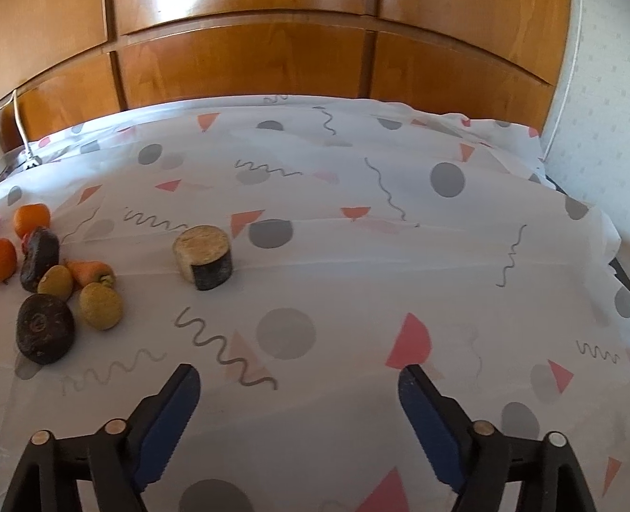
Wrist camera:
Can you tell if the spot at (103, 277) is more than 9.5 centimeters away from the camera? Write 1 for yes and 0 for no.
1
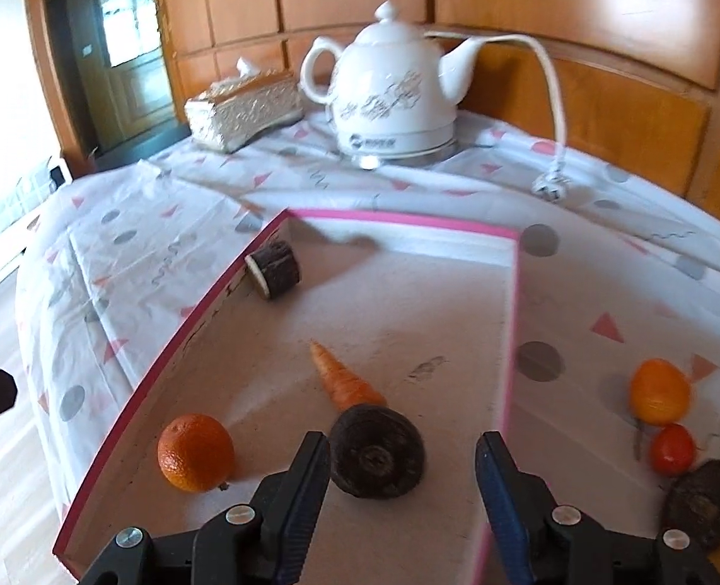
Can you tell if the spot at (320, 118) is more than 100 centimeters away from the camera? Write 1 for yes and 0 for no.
0
